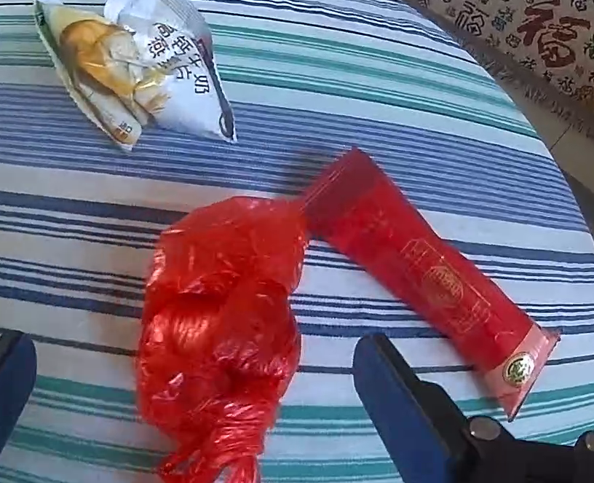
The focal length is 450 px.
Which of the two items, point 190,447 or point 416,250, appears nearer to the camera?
point 190,447

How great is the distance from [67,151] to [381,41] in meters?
0.194

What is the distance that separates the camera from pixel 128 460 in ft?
0.395

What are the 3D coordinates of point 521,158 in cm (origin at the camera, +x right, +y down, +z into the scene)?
(13.6, -4.5, 23.8)

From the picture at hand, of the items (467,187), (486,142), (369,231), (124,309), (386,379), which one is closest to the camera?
(386,379)

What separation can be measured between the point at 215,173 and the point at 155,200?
1.09 inches

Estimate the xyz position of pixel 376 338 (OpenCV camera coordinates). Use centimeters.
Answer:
(2.1, 2.5, 11.2)

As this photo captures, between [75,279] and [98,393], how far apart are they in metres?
0.042

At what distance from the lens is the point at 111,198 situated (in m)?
0.160

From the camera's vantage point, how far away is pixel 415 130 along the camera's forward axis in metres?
0.222

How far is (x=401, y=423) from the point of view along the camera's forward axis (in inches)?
3.64

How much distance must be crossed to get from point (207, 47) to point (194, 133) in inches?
1.43

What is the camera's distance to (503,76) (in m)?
0.698

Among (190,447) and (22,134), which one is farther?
(22,134)

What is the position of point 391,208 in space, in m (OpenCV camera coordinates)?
(0.036, -0.012, 0.165)

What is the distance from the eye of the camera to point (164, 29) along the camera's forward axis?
0.157 metres

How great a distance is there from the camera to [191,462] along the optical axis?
109 mm

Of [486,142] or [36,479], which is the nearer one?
[36,479]

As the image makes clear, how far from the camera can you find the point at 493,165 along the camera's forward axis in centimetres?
22.7

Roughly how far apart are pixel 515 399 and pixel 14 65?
0.273 m

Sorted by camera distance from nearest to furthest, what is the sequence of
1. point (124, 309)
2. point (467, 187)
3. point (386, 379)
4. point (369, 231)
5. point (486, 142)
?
point (386, 379) < point (124, 309) < point (369, 231) < point (467, 187) < point (486, 142)

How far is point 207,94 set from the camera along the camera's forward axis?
166 millimetres

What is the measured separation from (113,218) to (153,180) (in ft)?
0.076
